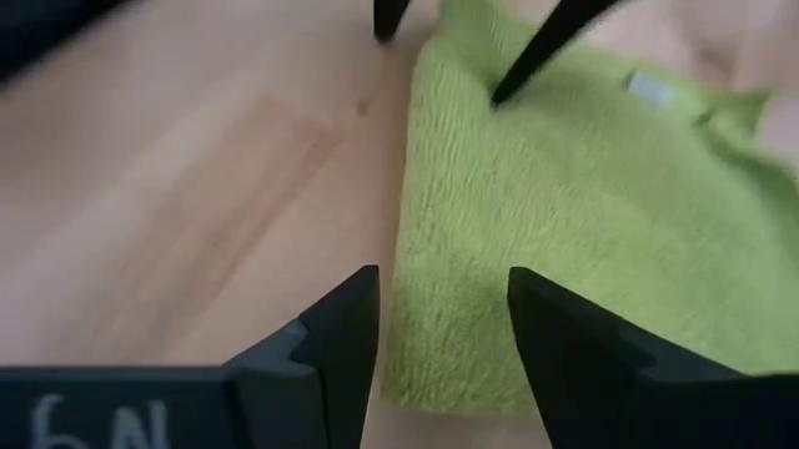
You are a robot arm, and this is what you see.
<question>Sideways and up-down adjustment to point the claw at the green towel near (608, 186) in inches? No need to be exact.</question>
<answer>Right by 3 in, up by 1 in</answer>
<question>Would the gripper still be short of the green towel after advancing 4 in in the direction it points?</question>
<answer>No</answer>
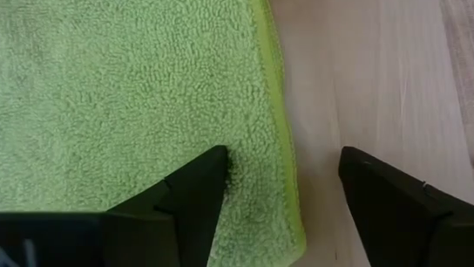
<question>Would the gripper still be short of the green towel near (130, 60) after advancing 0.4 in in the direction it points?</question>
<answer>Yes</answer>
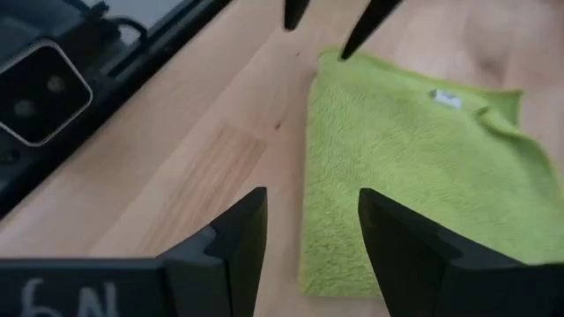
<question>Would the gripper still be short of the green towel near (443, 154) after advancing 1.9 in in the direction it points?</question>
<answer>Yes</answer>
